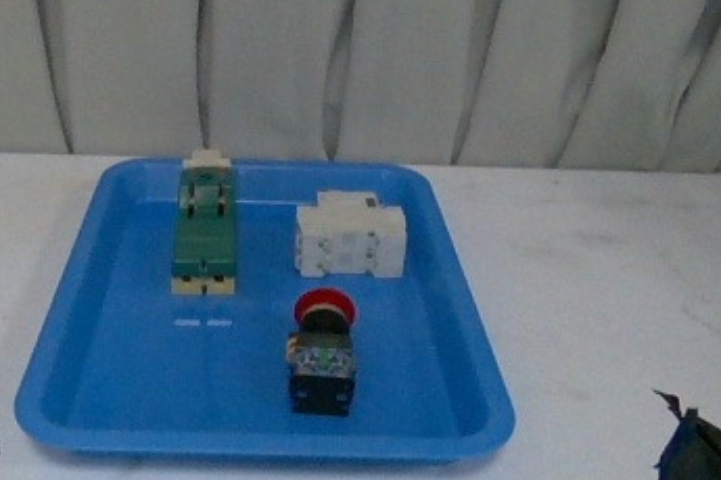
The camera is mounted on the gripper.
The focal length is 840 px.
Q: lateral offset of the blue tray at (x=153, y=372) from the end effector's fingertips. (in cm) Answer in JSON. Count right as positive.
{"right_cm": -6.3}
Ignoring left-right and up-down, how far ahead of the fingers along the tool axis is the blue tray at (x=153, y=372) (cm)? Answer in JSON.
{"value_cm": 31.8}
